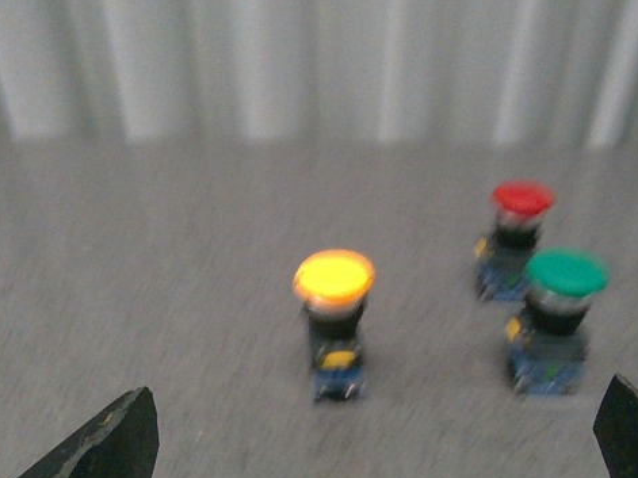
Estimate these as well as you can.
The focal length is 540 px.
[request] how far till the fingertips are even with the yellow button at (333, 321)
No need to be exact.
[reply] About 14 cm
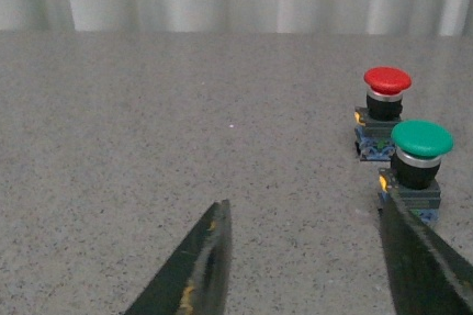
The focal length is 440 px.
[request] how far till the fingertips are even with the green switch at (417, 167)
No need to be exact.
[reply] About 15 cm
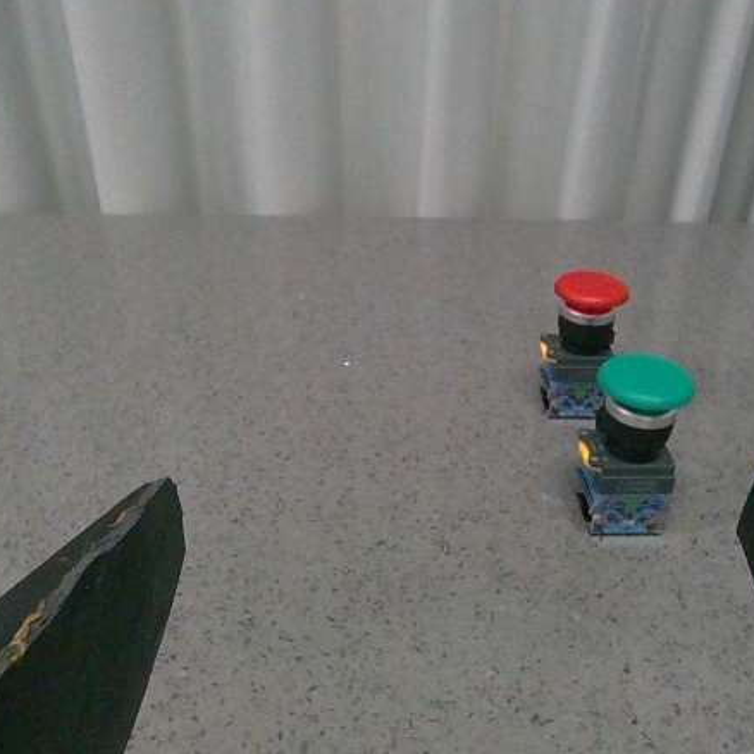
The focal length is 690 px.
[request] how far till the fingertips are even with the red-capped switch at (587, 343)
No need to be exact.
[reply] About 24 cm
